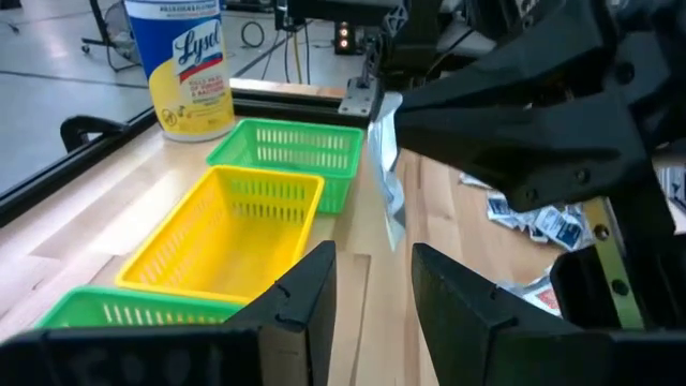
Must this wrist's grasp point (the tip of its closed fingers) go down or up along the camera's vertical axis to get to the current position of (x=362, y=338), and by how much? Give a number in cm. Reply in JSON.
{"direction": "down", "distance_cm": 8.7}

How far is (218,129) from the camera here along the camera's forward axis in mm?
501

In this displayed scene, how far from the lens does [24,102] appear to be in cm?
264.6

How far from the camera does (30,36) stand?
387.4 cm

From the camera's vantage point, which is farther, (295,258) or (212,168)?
(212,168)

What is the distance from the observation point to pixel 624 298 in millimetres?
118

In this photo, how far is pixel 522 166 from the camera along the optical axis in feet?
0.404

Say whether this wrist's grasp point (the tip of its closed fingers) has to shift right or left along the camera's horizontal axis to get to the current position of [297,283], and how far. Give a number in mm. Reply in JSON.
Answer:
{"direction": "left", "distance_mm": 21}

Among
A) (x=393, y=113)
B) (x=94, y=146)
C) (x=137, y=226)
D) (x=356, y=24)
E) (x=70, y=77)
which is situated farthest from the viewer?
(x=70, y=77)

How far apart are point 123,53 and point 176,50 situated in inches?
147.19

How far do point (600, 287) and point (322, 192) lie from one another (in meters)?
0.227

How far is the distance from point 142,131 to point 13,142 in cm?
246.5

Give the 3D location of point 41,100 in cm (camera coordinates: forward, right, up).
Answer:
(269.6, -239.4, 75.0)

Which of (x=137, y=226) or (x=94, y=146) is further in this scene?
(x=94, y=146)

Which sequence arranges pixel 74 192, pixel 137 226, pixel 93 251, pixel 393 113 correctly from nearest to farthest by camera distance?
pixel 393 113 → pixel 93 251 → pixel 137 226 → pixel 74 192

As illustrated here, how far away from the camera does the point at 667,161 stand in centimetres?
11.7

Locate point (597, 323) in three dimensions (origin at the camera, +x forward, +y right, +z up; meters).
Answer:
(0.132, 0.097, -0.049)

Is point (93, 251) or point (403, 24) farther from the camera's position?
point (403, 24)

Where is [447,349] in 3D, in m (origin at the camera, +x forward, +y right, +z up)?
(0.079, 0.023, -0.035)

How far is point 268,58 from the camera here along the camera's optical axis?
3.410m

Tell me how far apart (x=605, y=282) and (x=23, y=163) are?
2710mm

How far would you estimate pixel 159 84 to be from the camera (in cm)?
44.7

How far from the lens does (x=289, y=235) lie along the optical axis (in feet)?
1.120

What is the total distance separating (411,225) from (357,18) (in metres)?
0.653

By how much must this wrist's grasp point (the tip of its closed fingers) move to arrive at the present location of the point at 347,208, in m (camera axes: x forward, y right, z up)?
(0.277, -0.008, 0.005)

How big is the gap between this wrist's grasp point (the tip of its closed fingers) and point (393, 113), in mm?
46
